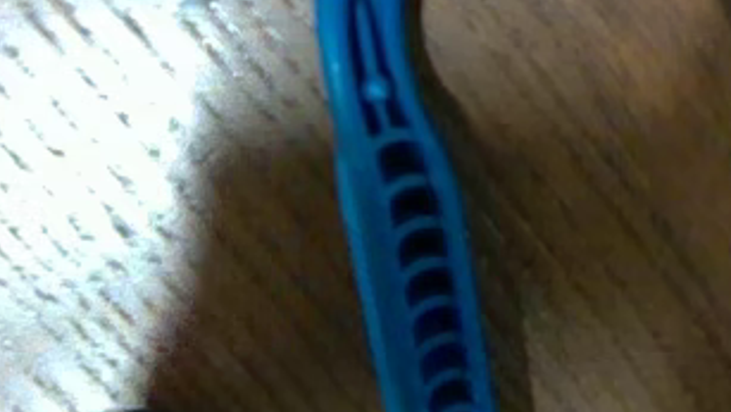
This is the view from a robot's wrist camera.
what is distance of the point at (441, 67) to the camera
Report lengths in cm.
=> approximately 8.2 centimetres
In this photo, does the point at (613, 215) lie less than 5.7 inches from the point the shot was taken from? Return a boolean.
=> true
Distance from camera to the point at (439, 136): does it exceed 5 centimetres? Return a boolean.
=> true
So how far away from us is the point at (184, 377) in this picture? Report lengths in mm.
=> approximately 97 millimetres
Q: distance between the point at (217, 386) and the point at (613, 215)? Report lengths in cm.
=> approximately 5.2 centimetres
